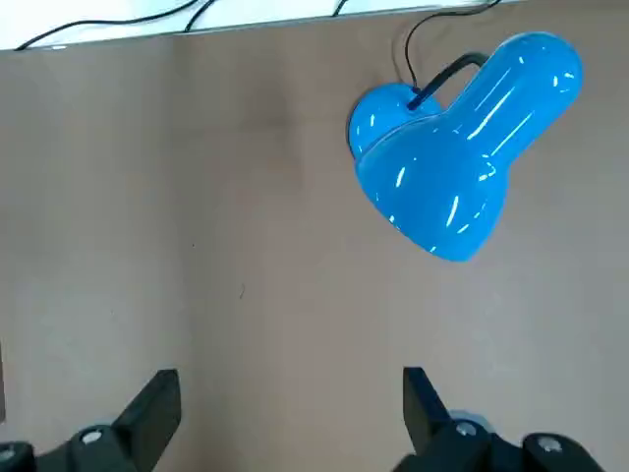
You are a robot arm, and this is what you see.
Can you tell how far the surface at (333, 284) is from the camera?
=> approximately 55.6 centimeters
Report the depth value at the surface at (121, 389).
=> approximately 56.0 centimeters
Depth to the surface at (100, 240), please.
=> approximately 55.3 centimeters
Work out how far the surface at (403, 326) is from the camera's viewpoint.
=> approximately 55.9 centimeters
the depth at the surface at (326, 294)?
=> approximately 55.7 centimeters
